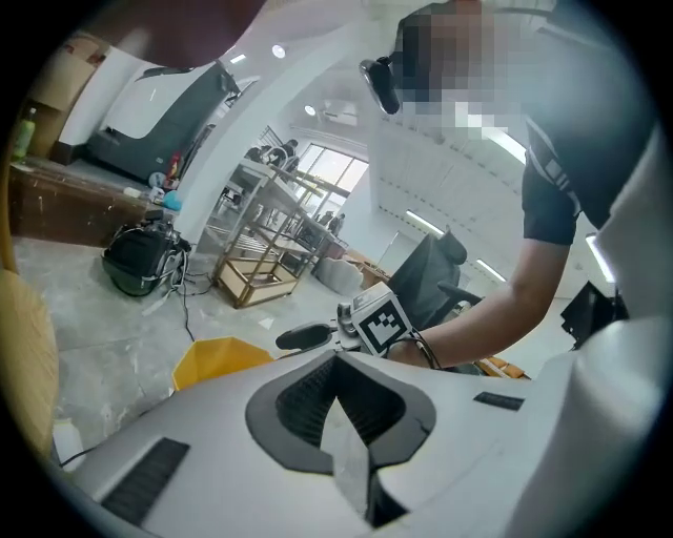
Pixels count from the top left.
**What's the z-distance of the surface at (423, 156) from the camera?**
227.4 centimetres.

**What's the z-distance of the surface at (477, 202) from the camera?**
235.8 centimetres.

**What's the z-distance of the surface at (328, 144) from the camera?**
595.3 centimetres.

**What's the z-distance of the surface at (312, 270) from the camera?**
278.3 centimetres.

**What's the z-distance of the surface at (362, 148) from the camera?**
532.3 centimetres.

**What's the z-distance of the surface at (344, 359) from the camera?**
9.1 centimetres.

